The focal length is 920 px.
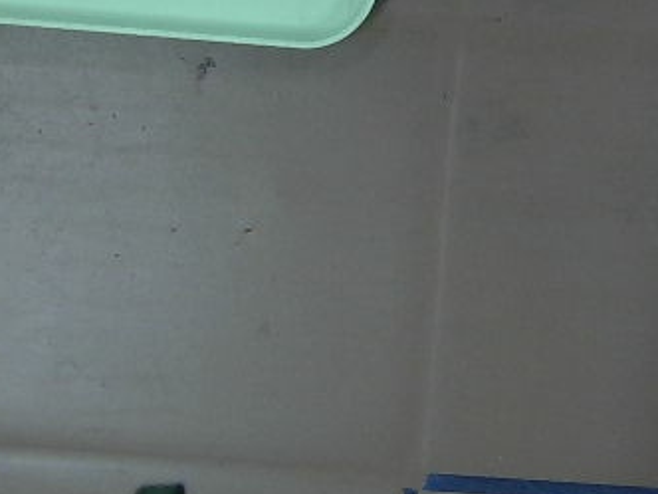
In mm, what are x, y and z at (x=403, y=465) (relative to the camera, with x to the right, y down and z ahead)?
(39, 113, 489)

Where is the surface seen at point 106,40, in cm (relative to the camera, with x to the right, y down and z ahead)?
(-10.6, -9.9, 44.1)

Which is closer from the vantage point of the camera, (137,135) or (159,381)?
(137,135)

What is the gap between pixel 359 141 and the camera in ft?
1.459

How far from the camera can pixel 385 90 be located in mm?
437

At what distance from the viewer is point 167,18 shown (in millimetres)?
435

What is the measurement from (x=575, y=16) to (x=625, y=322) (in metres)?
0.156

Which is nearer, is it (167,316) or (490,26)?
(490,26)

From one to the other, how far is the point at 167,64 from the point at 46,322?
0.147 metres

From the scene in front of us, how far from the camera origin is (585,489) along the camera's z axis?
0.485 m

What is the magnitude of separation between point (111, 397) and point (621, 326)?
0.263m

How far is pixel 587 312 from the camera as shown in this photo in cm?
45.9

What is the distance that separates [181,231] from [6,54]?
4.66 inches

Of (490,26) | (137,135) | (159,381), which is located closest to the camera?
(490,26)

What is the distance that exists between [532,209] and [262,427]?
0.179m

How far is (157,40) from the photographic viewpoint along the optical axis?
43.9 cm

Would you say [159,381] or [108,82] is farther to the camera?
[159,381]

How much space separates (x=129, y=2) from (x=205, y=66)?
4.6 centimetres

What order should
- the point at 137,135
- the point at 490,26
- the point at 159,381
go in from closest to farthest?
the point at 490,26 → the point at 137,135 → the point at 159,381

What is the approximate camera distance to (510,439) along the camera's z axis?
18.92 inches

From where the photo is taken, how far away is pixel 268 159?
0.451 metres

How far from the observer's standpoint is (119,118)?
45.1 centimetres

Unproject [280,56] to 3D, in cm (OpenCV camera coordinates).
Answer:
(-2.3, -9.1, 43.7)
